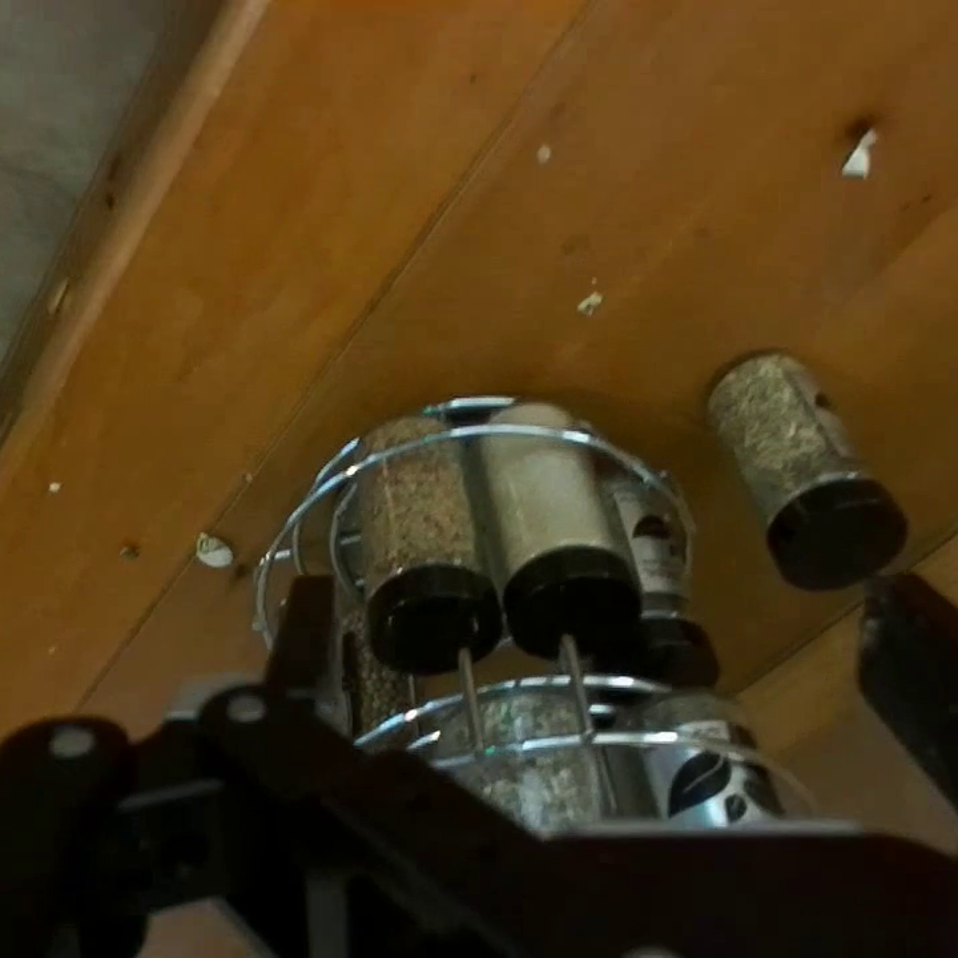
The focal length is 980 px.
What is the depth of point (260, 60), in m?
0.290
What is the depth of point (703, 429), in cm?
40.6
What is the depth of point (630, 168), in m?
0.325
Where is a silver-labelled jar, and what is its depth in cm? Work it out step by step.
Pixel: (833, 516)
Edges: (753, 502), (849, 439)
Apparent span = √((849 - 753)² + (502 - 439)²) = 115 px
Real span ≈ 3.9 cm
Depth = focal length × real span / apparent span = 980 × 3.9 / 115 = 33.2 cm
